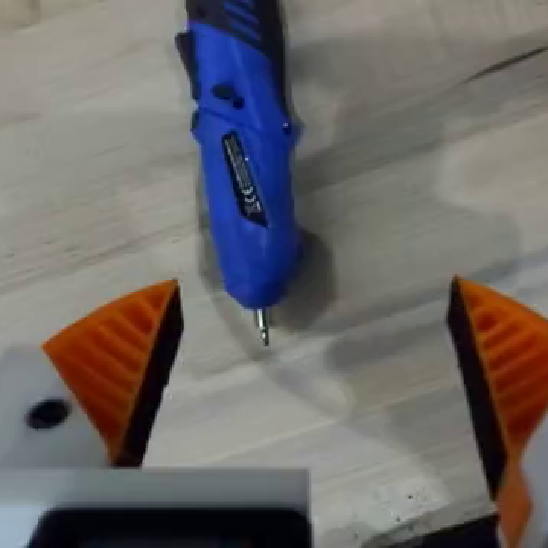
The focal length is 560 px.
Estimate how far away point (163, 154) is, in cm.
32.4
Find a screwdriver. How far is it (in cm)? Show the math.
Pixel: (230, 44)
Opposite edges: (203, 176), (290, 162)
Size in pixels = sqrt((290 - 203)^2 + (176 - 162)^2) = 88 px
True size ≈ 4.6 cm
Distance from the camera = focal length * true size / size in pixels = 560 * 4.6 / 88 = 29.3 cm
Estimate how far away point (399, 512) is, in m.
0.372
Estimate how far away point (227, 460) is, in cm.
36.1
